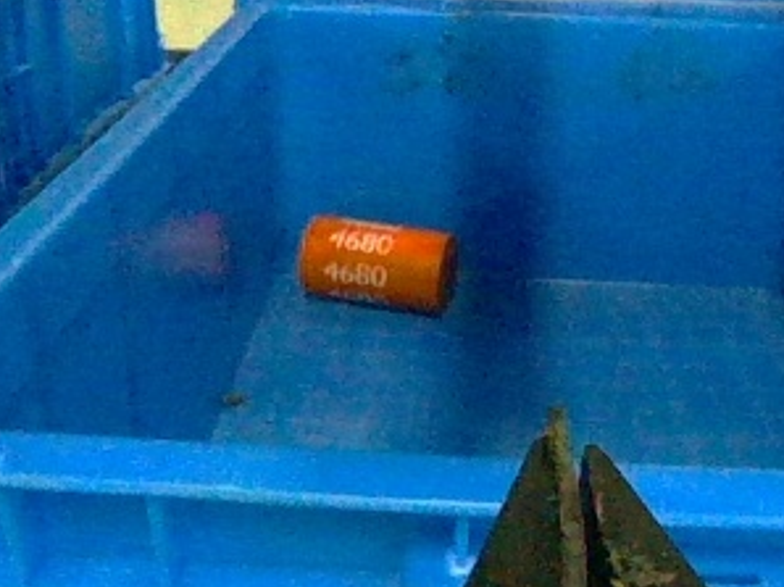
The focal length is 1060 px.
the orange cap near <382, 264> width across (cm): 4.3
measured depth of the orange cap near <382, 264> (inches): 22.3
